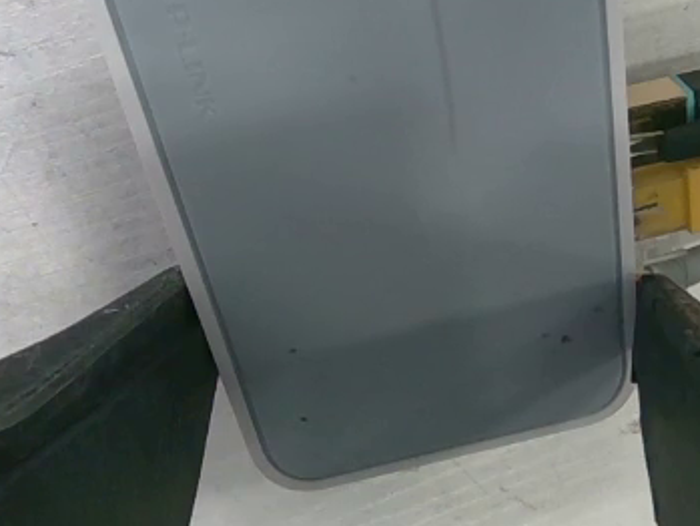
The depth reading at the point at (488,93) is 12cm.
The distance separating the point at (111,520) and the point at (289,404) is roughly 4cm.
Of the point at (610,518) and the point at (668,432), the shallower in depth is the point at (668,432).
